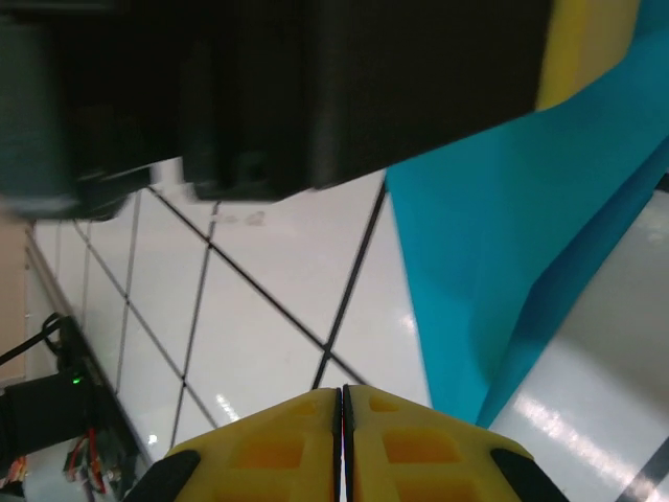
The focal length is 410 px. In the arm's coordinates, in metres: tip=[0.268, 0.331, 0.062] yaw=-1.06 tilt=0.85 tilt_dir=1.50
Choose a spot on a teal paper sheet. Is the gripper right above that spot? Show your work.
Teal paper sheet: pixel (491, 204)
Going straight down, the gripper lands at: (452, 359)
Error right in the image ≈ 0.014 m
Error up in the image ≈ 0.047 m
Image right, in the arm's axes = (cos(yaw), sin(yaw)) = (cos(-1.06), sin(-1.06)) = (0.489, -0.872)
Image up, in the arm's axes = (-sin(yaw), cos(yaw)) = (0.872, 0.489)
Move = error right · image right + error up · image up = 0.014 · (0.489, -0.872) + 0.047 · (0.872, 0.489) = (0.048, 0.011) m
New position = tip + move = (0.268, 0.331) + (0.048, 0.011) = (0.316, 0.342) m
Length of the move = √(0.048² + 0.011²) = 0.049 m
Lined up (within 0.02 m)? 0.049 ≥ 0.02, so no
